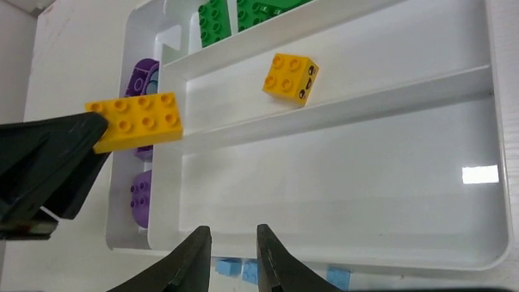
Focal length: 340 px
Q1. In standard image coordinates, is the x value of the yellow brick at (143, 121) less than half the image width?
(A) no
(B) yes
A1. (B) yes

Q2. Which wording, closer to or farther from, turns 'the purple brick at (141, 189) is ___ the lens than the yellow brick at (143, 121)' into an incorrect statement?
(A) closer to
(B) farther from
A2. (A) closer to

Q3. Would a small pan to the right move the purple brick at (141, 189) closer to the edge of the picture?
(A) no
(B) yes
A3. (B) yes

